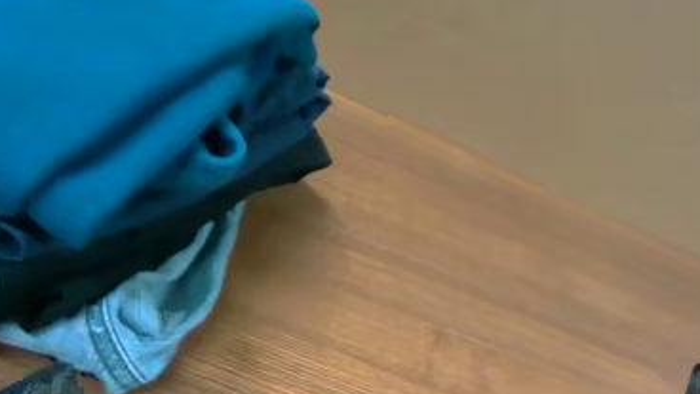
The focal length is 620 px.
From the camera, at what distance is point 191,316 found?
0.284m

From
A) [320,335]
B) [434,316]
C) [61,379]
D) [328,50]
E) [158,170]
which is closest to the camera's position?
[61,379]

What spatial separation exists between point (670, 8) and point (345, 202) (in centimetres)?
33.4

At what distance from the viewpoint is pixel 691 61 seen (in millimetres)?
537

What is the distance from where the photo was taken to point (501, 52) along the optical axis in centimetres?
56.5

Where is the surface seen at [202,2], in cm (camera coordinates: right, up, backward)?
(-5.9, 7.8, -25.0)

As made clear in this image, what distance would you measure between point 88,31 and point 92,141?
4.4 centimetres

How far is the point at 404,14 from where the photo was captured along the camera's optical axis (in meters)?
0.563

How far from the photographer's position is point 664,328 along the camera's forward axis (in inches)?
19.73

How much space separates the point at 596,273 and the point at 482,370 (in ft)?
0.695

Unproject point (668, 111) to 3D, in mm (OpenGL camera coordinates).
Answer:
(303, 81, -564)

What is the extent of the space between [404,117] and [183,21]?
0.396 metres

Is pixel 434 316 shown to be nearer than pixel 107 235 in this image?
No

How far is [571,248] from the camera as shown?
546 mm

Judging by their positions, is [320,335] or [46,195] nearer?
[46,195]

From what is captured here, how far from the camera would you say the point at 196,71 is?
0.233 metres

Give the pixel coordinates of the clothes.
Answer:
(6, 4)

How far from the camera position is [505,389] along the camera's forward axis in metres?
0.365

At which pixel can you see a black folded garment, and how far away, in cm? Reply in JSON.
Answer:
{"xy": [160, 221], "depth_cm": 27.6}
